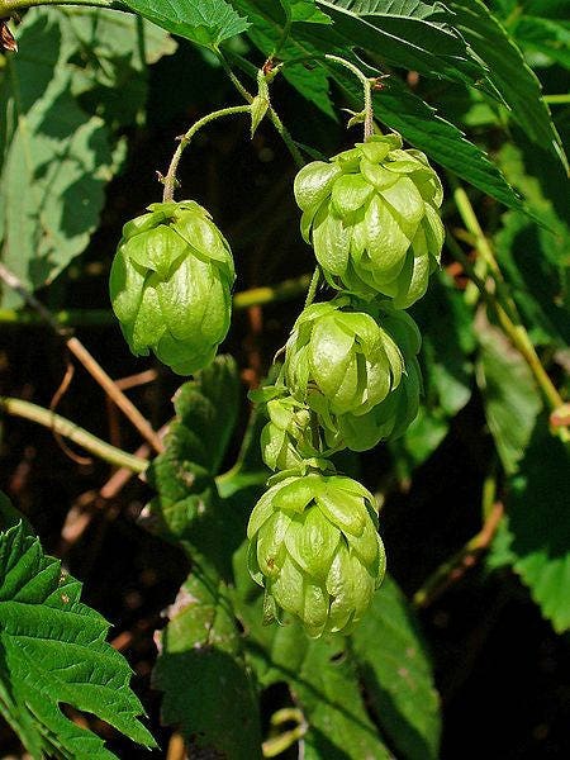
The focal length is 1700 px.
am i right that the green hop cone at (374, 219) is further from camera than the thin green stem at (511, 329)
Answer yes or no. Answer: No
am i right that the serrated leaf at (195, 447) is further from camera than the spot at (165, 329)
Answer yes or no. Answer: Yes
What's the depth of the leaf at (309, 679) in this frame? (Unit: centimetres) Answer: 41.9 centimetres
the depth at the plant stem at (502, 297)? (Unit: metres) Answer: 0.430 metres
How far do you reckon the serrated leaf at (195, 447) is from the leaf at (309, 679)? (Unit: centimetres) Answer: 6.6 centimetres
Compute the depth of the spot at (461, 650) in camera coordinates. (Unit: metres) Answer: 0.506 metres
